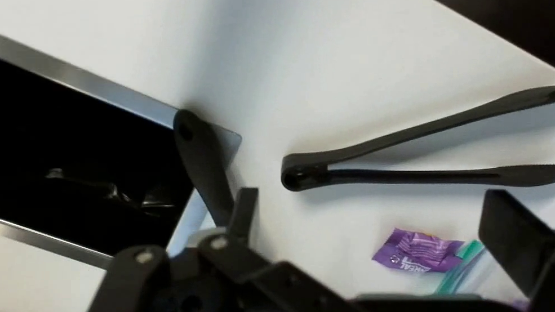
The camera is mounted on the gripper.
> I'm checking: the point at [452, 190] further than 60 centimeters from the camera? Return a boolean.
False
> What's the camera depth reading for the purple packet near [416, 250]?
36.7 centimeters.
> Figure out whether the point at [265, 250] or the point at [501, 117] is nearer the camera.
The point at [501, 117].
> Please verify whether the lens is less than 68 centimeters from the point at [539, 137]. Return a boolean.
True
